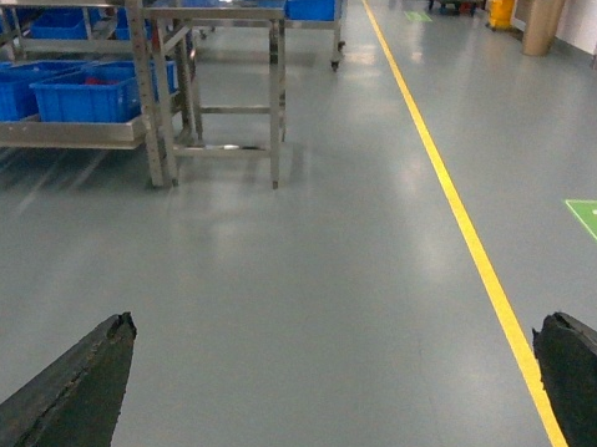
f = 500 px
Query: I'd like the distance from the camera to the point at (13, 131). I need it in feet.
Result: 6.5
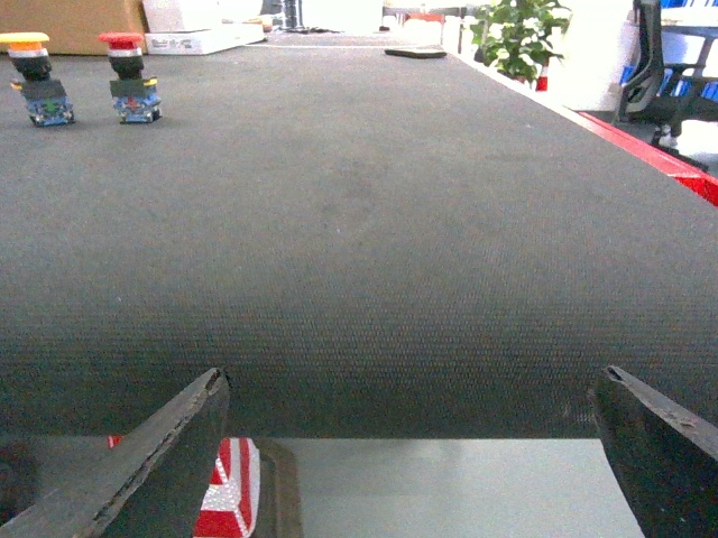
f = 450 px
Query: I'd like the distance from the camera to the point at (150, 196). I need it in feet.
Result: 0.9
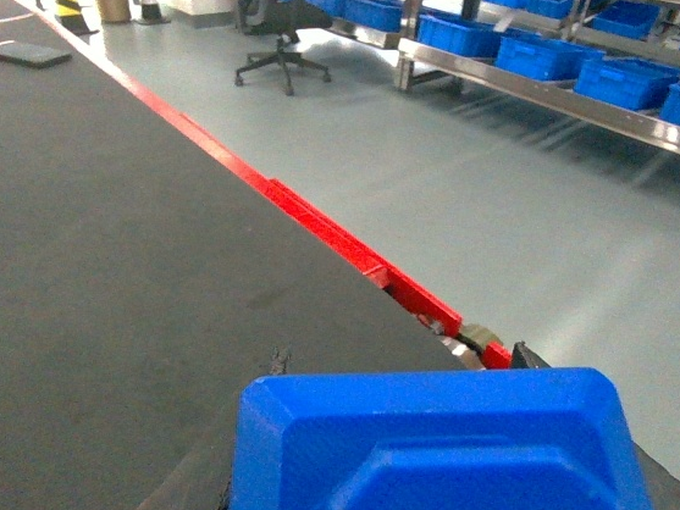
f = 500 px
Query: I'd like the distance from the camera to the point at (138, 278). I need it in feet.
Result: 1.6
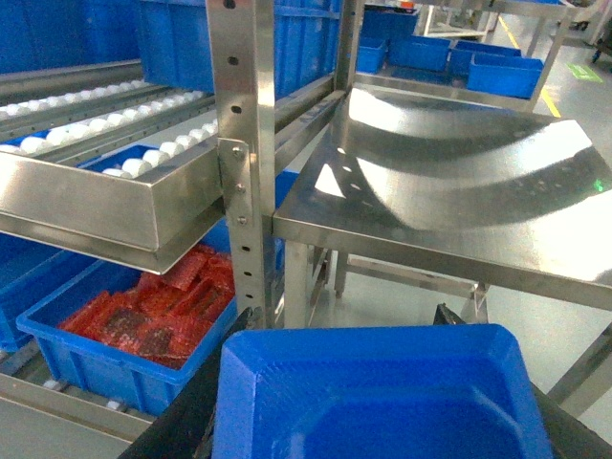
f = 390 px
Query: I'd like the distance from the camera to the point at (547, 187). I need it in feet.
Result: 2.2
